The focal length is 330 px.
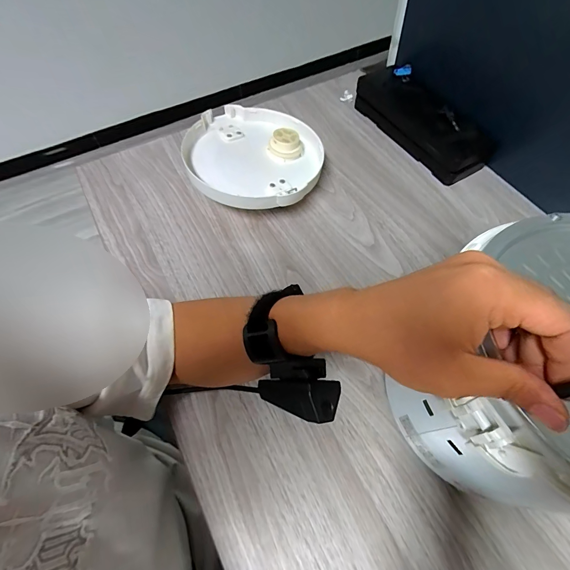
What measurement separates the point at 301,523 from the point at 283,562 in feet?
0.110

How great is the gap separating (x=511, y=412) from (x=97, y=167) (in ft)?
2.095

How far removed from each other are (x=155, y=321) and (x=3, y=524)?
0.155 metres

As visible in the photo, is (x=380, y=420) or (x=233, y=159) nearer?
(x=380, y=420)

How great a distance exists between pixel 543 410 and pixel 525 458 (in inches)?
1.76

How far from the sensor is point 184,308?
1.022ft

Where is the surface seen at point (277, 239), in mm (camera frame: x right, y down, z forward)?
(-12, -66, 473)

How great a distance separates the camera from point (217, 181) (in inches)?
19.68

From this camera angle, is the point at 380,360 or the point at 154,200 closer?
the point at 380,360

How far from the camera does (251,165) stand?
516mm

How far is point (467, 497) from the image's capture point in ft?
1.050

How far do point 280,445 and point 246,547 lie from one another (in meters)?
0.091

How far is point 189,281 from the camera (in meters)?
0.442

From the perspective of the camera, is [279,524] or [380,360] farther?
[279,524]

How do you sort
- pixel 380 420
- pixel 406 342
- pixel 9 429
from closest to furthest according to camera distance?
1. pixel 406 342
2. pixel 9 429
3. pixel 380 420

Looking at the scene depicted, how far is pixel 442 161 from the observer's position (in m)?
0.521

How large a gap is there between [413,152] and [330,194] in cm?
17.1

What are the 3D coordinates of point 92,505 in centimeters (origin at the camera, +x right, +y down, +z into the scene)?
(-12.8, 14.7, 21.7)

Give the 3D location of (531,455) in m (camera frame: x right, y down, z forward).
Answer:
(0.135, 0.094, 0.179)

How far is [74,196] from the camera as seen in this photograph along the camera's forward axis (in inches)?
56.33

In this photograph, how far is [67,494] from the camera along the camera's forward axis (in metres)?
0.205

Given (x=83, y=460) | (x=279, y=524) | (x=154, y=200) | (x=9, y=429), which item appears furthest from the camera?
(x=154, y=200)

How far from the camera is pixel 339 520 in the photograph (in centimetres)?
31.2
